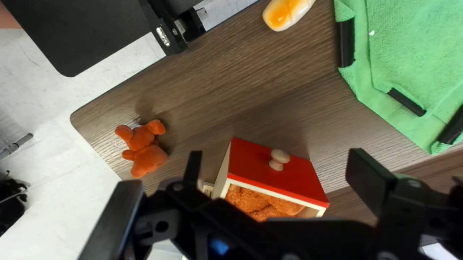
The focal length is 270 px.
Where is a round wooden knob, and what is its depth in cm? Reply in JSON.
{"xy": [280, 157], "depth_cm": 31.4}
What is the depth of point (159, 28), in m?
0.266
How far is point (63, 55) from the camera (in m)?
0.334
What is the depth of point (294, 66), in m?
0.305
